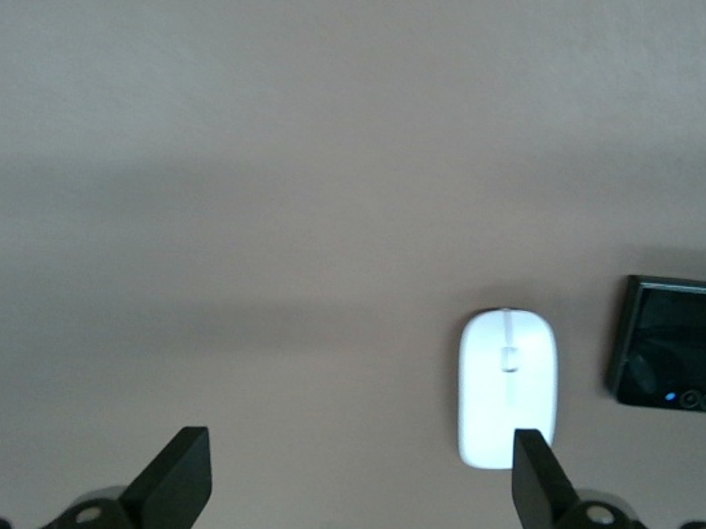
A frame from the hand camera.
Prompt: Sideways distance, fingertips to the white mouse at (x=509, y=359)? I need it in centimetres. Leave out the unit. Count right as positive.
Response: 7.9

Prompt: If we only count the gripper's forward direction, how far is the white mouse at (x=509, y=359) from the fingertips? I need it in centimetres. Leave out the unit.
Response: 14.0

